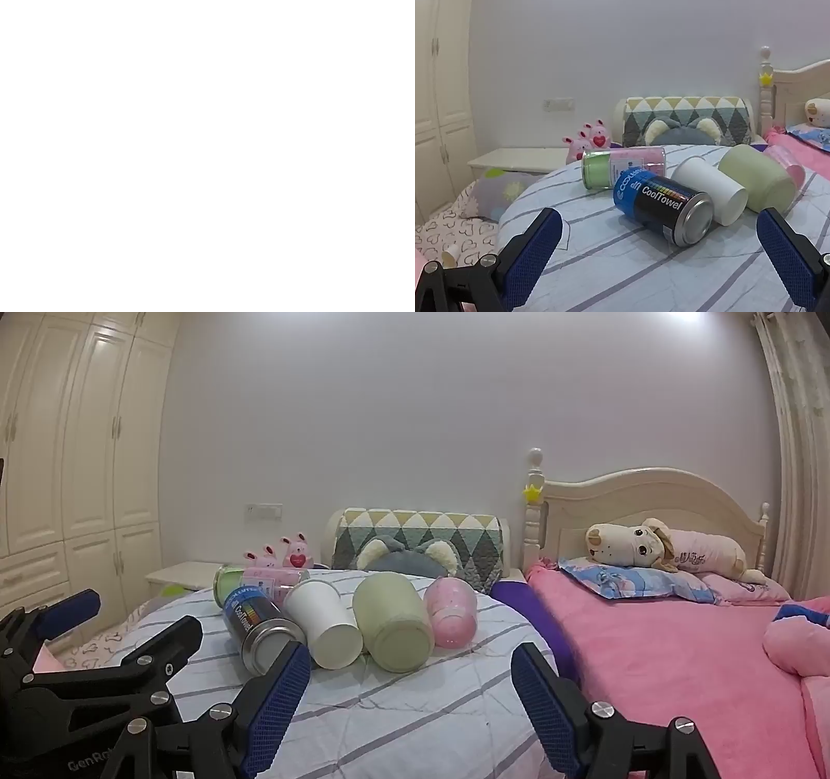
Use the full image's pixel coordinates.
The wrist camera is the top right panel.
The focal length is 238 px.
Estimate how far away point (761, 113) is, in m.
1.28
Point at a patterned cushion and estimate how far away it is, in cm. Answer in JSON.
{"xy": [686, 120], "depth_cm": 117.8}
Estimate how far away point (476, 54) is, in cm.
144.7
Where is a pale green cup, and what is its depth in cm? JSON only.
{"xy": [759, 182], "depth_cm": 26.8}
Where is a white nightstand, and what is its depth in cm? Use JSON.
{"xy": [517, 159], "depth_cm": 130.9}
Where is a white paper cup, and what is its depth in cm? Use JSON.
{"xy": [711, 192], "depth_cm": 26.4}
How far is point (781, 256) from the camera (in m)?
0.08
